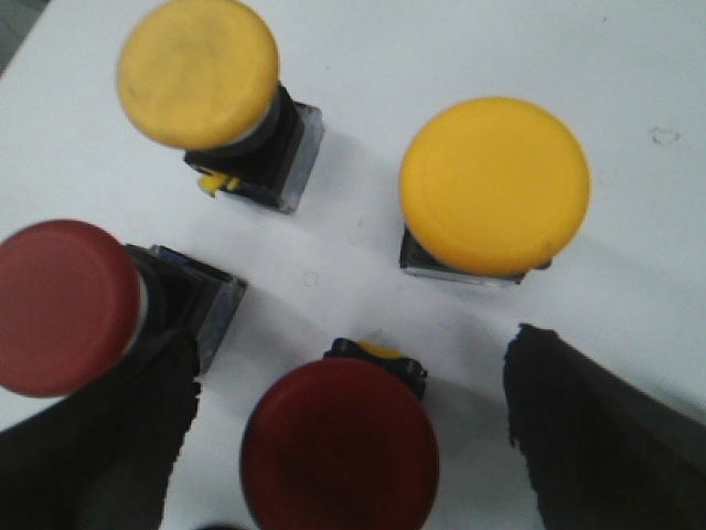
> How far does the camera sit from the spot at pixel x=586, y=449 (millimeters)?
91
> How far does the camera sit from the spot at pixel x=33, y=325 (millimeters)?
114
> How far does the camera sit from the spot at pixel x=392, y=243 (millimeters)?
187
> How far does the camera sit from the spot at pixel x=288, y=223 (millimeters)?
192
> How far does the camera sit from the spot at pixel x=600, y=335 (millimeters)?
174
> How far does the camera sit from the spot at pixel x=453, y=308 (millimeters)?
181
